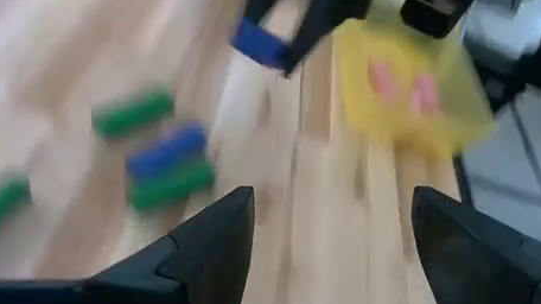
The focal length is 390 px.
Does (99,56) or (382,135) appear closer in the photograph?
(99,56)

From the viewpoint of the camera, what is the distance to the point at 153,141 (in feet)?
1.202

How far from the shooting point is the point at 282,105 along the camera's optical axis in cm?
45.2

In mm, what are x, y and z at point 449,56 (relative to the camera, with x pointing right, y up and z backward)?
(280, 150, -575)

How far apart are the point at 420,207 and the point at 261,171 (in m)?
0.295

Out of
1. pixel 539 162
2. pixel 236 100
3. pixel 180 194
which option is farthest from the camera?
pixel 539 162

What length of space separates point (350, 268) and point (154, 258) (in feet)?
1.051

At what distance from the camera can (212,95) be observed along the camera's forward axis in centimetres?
42.5

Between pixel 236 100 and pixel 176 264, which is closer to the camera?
pixel 176 264

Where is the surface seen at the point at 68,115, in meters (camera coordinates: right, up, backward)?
(-0.178, 0.032, -0.353)

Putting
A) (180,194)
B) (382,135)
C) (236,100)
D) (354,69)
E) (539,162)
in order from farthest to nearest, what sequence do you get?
(539,162)
(354,69)
(382,135)
(236,100)
(180,194)

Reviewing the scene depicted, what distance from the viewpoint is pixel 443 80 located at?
571 millimetres

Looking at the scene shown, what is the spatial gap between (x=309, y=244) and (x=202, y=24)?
0.301m

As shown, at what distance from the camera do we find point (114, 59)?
406 millimetres

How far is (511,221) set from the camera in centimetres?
179.0

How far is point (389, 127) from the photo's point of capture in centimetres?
45.8

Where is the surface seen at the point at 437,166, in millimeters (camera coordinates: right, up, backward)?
(216, -19, -482)

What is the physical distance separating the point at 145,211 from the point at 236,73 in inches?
8.02

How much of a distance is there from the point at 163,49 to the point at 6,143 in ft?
0.596

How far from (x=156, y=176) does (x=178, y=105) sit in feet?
0.308

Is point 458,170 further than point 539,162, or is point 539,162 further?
point 539,162

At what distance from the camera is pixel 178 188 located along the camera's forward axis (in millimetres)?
336

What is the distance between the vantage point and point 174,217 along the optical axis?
0.333m
